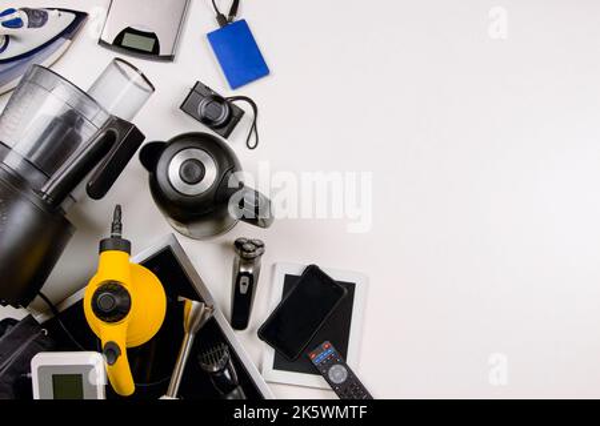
The distance from the camera to the white tablet is 1.63 m.
The width across the white tablet works out to 0.17 m.
The black smartphone is approximately 0.08 m in width.
From one end to the other, the black smartphone is roughly 0.16 m.
Tip to tip, the black electric kettle at x=202, y=187 measures about 0.23 m.
